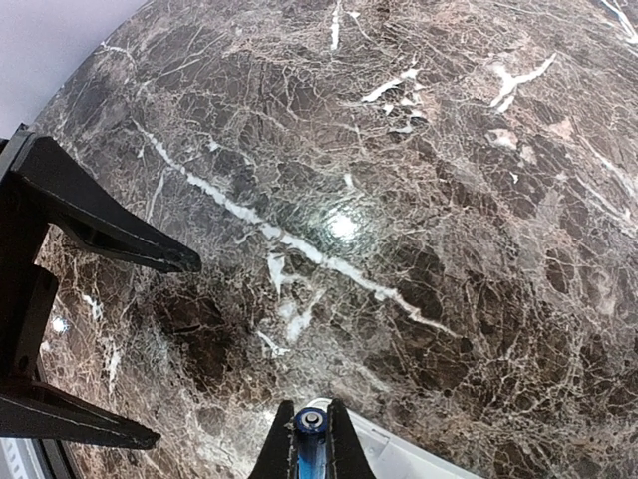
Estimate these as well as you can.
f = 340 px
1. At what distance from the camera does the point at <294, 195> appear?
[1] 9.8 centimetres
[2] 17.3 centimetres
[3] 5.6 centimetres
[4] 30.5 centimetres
2
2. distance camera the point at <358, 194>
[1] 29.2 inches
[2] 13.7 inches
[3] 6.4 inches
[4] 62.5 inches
3
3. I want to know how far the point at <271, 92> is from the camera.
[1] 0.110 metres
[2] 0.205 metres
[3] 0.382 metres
2
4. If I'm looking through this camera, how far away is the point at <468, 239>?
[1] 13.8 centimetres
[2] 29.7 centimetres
1
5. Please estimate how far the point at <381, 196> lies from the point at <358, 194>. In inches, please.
0.4 inches
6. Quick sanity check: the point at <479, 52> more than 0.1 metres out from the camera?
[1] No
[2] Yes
2
